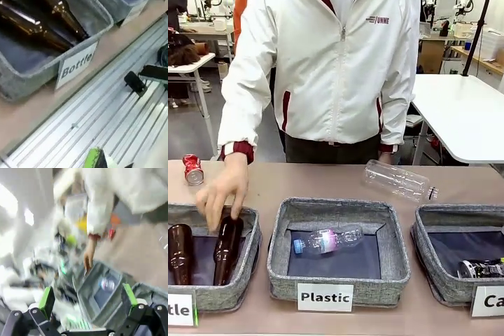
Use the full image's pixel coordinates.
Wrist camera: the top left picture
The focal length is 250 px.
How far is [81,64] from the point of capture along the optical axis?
0.515 meters

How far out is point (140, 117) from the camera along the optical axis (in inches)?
30.01

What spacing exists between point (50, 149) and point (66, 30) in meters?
0.276

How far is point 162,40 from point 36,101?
2.415ft

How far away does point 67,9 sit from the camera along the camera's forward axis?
1.829 feet

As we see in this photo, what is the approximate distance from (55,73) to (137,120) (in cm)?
37.8

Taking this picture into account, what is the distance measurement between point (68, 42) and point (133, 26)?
0.962 feet

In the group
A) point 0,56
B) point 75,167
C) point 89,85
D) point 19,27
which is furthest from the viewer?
point 89,85

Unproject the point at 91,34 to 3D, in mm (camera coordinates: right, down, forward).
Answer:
(15, -116, 585)

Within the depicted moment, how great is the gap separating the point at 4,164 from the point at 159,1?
77.0 centimetres

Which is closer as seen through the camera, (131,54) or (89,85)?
(89,85)

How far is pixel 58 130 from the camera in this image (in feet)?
2.007

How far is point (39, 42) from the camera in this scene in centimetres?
50.3

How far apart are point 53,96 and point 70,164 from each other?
19.3 cm

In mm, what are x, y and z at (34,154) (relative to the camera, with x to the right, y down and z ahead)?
(-116, 157, 553)

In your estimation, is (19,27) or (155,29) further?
(155,29)

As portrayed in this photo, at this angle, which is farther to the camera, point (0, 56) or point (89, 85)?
point (89, 85)

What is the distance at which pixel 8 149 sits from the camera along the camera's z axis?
0.528 meters

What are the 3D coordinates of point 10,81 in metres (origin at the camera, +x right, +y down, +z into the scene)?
(-0.118, -0.004, 0.394)

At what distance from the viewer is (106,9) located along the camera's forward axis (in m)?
0.611

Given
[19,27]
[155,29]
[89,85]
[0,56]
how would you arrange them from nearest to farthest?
[0,56], [19,27], [89,85], [155,29]

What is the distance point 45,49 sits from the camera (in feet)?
1.716

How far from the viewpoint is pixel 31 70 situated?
0.484 meters
